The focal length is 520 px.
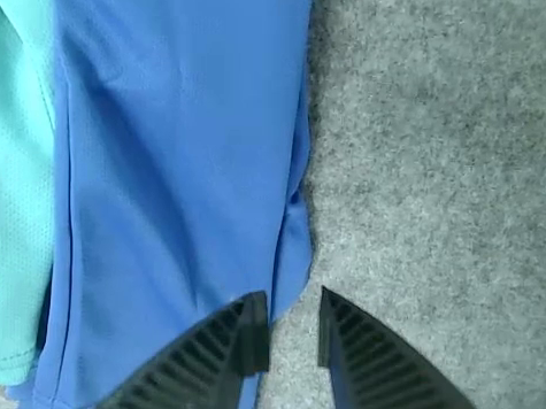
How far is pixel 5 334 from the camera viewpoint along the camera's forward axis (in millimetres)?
192

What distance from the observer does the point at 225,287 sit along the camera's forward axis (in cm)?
21.2

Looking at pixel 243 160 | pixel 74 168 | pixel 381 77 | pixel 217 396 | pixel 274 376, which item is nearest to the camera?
pixel 217 396

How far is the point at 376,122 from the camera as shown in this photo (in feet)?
0.73

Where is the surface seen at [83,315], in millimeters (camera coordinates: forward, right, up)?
(193, -69, -41)

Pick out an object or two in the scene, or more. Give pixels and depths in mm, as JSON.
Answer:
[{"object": "blue shirt", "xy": [161, 115], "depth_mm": 173}]

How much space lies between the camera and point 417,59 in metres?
0.22

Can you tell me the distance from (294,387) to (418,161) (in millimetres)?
120

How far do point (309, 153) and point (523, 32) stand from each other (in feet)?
0.33

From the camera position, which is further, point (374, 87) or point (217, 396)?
point (374, 87)

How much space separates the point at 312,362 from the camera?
0.791 feet

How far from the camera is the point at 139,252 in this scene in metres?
0.19

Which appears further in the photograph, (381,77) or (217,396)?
(381,77)

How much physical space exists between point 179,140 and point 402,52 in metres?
0.10

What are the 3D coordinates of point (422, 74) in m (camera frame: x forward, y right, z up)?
(0.219, 0.063, 0.055)

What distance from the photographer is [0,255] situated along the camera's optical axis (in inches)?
6.94

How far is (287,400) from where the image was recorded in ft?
0.80

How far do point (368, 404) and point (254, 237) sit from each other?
0.12m
